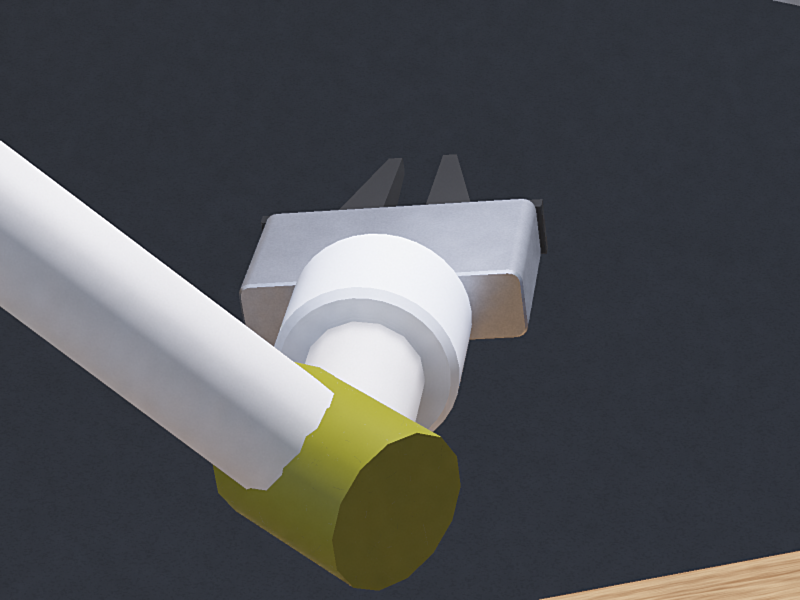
Could you work out the distance between pixel 41,190 and pixel 765,213 in centimeters? Round it. -> 256 cm
What's the 3D distance pixel 120,271 to pixel 749,160 in centimeters? Round it. -> 272 cm
What's the range from the camera to pixel 184,398 in centimeters? Round it. -> 86 cm
How far away from the viewer does pixel 352,159 sit in centimeters? Round it. -> 342 cm
Depth to pixel 99,198, please. Give it in centimeters. Round it. -> 326 cm
Taking pixel 120,271 as the closer one, how much farther is pixel 765,213 in centimeters? Round it. -> 249 cm
distance camera pixel 41,190
Give it in centimeters. Round it. -> 86 cm
Can you tell if pixel 749,160 is more than 150 cm away from the camera? (Y/N) -> Y
